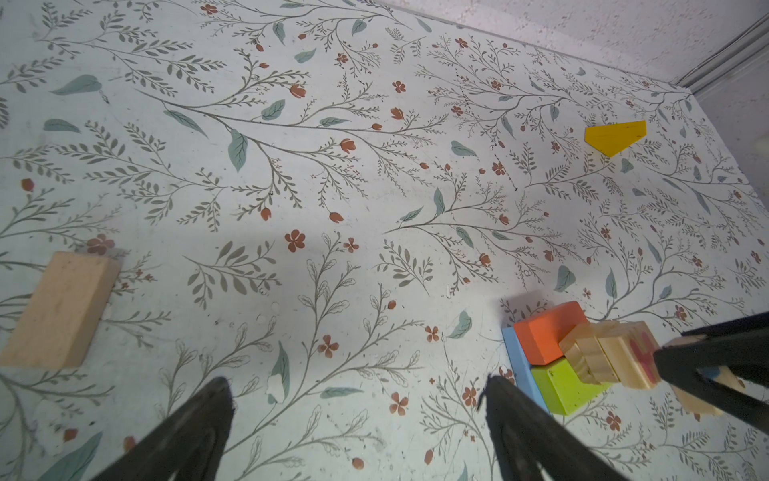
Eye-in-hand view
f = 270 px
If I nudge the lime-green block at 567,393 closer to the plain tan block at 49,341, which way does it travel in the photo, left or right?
Left.
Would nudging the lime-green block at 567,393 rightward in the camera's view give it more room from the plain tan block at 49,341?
Yes.
